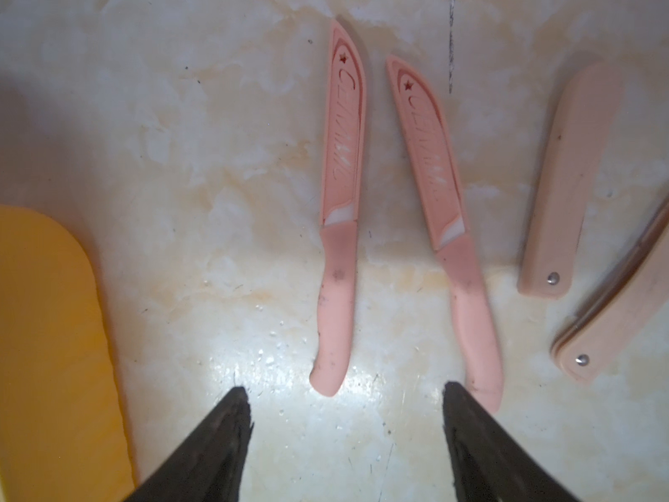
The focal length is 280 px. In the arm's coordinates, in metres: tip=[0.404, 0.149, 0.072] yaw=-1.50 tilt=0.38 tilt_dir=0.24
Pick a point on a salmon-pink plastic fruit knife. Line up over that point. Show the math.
Salmon-pink plastic fruit knife: pixel (425, 128)
Going straight down, the gripper lands at: (349, 337)
Offset right in the picture ~ 0.037 m
Offset up in the picture ~ 0.102 m
Picture right, in the arm's axes = (cos(yaw), sin(yaw)) = (cos(-1.50), sin(-1.50)) = (0.071, -0.997)
Picture up, in the arm's axes = (-sin(yaw), cos(yaw)) = (0.997, 0.071)
Move = offset right * picture right + offset up * picture up = 0.037 * (0.071, -0.997) + 0.102 * (0.997, 0.071) = (0.104, -0.030) m
Goal = tip + move = (0.404, 0.149) + (0.104, -0.030) = (0.508, 0.119) m
Distance to move = sqrt(0.104**2 + (-0.030)**2) = 0.108 m
Lined up before moving (within 0.02 m)? 0.108 >= 0.02, so no
